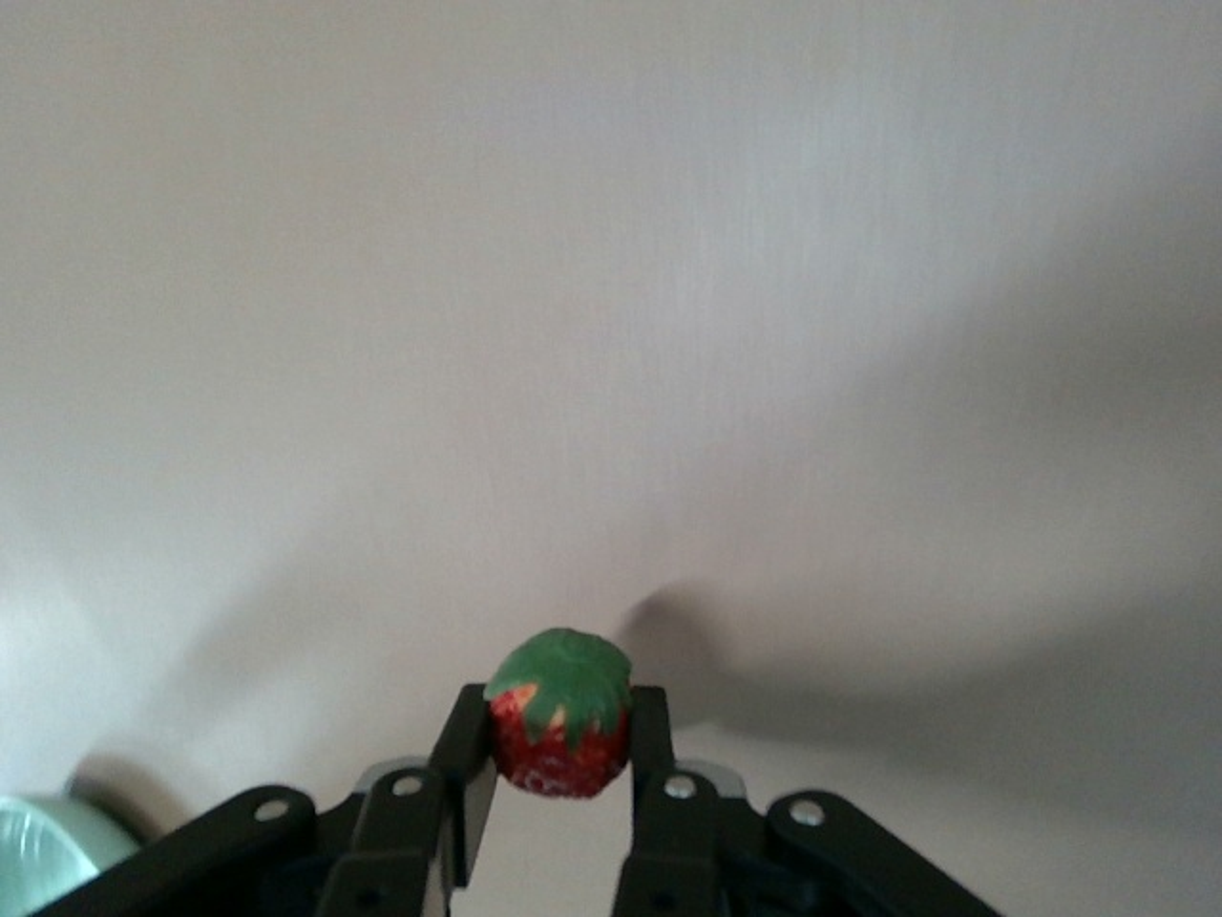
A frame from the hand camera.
Q1. Would you mind estimating how wide the strawberry is? In inches, please.
A1. Around 1.0 inches, I'd say.

Q2. From the camera, how far is the pale mint plate? In inches, please.
A2. It's 13.6 inches away.

Q3. How far off is the strawberry from whoever took this picture? In inches, please.
A3. Roughly 5.4 inches.

